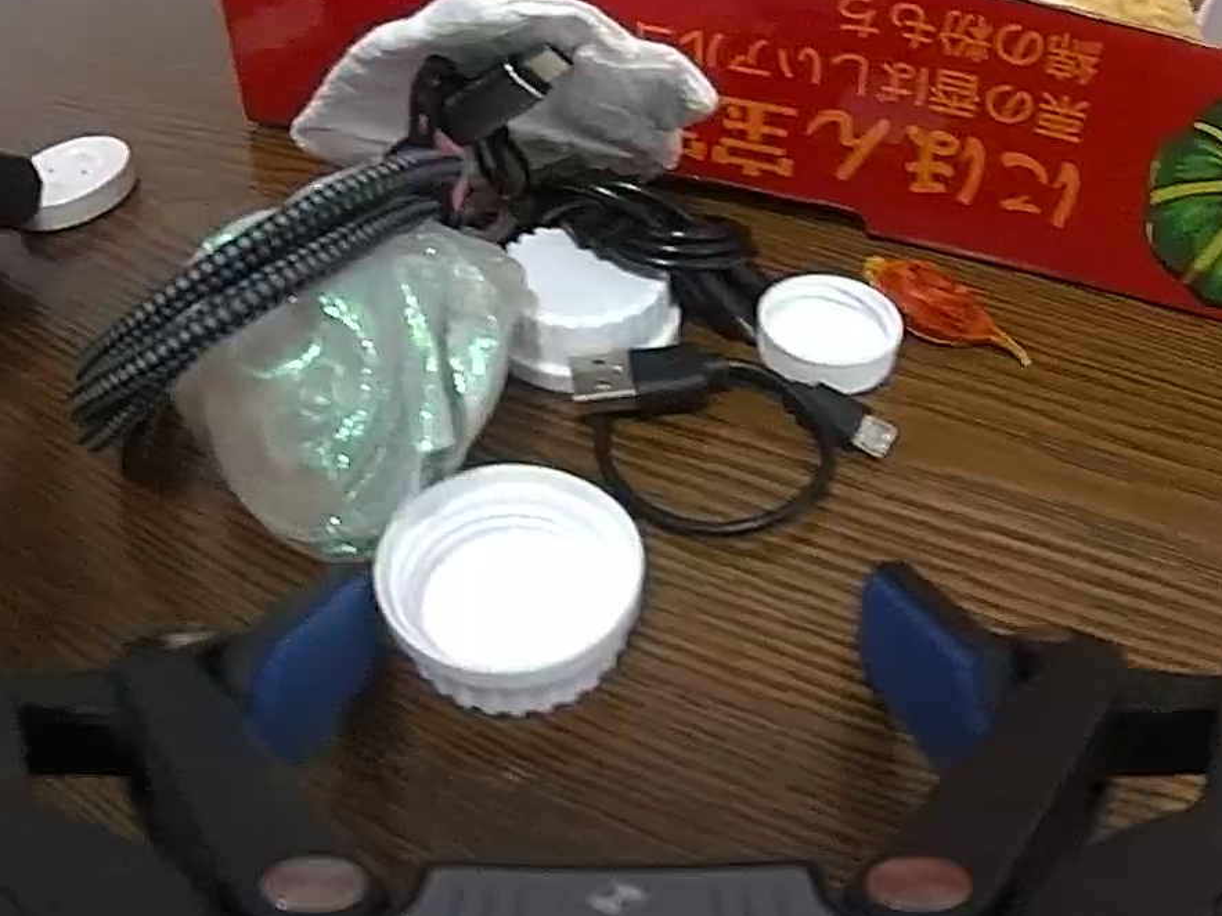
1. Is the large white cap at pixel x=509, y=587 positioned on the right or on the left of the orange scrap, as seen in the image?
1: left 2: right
1
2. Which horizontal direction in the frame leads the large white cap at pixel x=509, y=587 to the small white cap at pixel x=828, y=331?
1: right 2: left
1
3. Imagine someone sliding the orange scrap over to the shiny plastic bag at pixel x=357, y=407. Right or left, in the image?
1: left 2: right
1
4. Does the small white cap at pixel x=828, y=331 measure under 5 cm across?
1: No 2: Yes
2
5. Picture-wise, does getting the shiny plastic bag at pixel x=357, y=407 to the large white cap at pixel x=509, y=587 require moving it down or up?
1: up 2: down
2
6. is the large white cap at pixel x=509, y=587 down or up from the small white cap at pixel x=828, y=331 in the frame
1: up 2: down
2
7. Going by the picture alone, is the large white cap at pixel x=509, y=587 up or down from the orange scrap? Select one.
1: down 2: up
1
